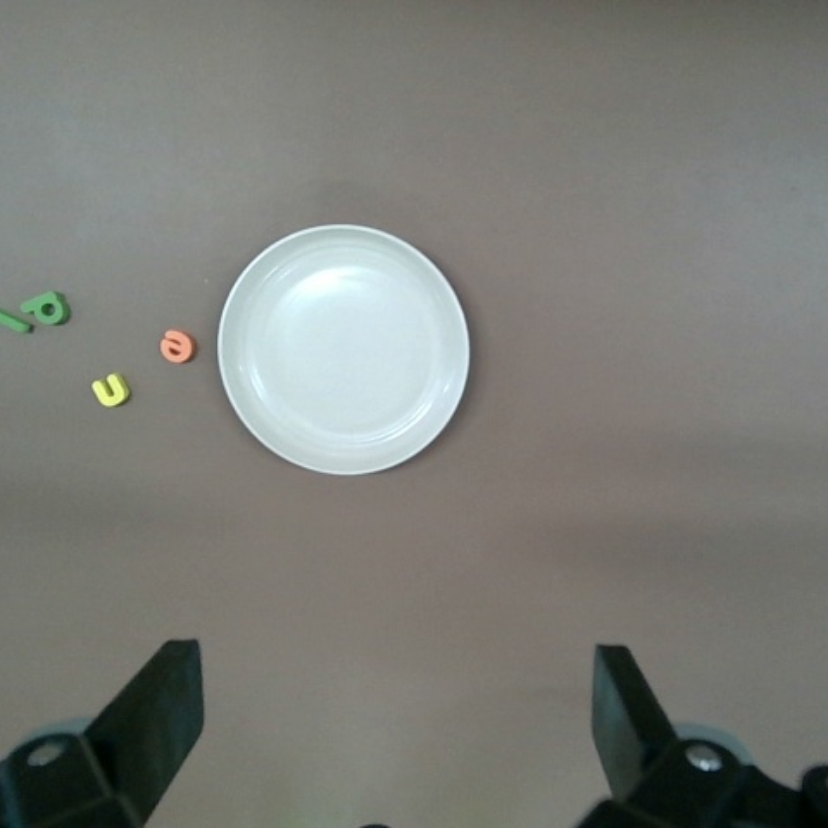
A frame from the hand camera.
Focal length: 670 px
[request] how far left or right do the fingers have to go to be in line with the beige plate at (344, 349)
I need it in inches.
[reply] left 2.8 inches
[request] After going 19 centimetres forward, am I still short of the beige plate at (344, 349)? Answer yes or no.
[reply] yes
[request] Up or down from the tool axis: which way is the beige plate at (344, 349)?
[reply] up
